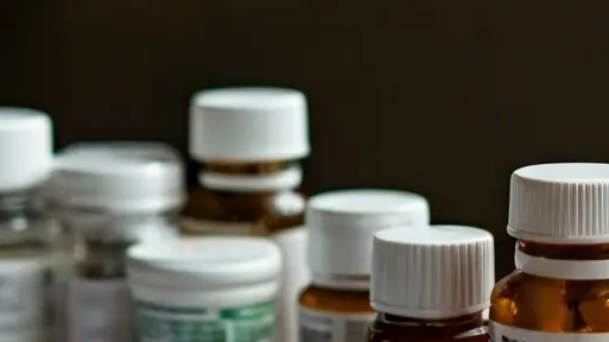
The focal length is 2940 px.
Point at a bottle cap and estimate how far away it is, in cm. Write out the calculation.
Pixel: (205, 263)
Endpoints: (127, 264), (279, 260)
Span in the image = sqrt((279 - 127)**2 + (264 - 260)**2) = 152 px
True span ~ 4.4 cm
Depth = focal length * true span / span in the image = 2940 * 4.4 / 152 = 85.1 cm
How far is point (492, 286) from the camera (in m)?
0.789
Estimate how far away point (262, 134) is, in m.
0.889
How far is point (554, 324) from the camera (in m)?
0.758
